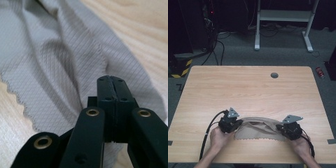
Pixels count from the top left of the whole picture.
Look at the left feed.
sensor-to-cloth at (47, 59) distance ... 141mm
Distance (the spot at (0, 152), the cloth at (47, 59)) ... 80mm
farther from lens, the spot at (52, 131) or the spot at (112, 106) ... the spot at (52, 131)
